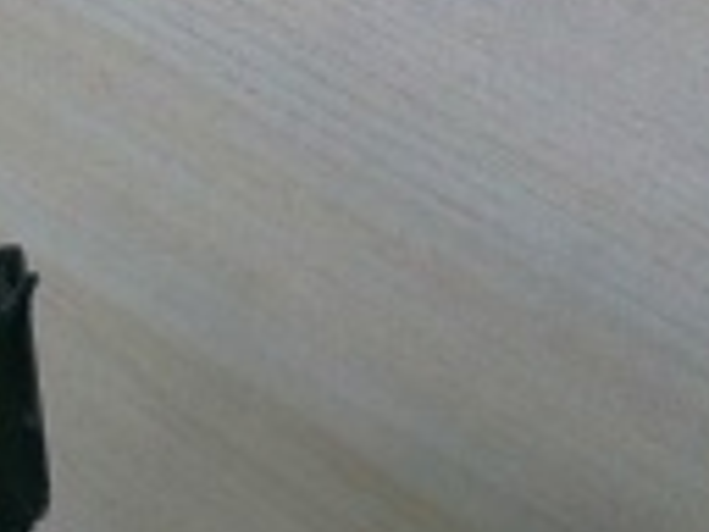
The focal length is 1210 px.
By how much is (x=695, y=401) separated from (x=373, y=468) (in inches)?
1.52

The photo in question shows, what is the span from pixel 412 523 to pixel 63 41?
75 millimetres

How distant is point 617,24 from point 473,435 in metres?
0.056

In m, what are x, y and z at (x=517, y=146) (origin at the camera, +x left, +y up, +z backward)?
(-0.021, 0.015, -0.150)

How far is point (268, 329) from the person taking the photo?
0.480 ft

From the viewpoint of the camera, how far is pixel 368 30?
15.6 centimetres

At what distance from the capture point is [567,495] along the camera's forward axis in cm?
13.9

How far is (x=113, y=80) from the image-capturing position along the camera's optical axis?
15.6 centimetres

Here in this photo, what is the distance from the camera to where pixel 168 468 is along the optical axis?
0.143m

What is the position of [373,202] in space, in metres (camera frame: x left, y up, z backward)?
(-0.003, 0.008, -0.149)

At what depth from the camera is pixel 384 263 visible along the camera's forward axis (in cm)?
14.7

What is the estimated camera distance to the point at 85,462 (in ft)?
0.471

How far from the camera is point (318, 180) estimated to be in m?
0.151

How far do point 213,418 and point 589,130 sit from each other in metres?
0.058

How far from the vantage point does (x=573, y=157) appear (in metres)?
0.149

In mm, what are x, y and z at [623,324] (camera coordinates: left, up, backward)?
(-33, -7, -143)

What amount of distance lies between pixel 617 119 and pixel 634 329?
2.7cm
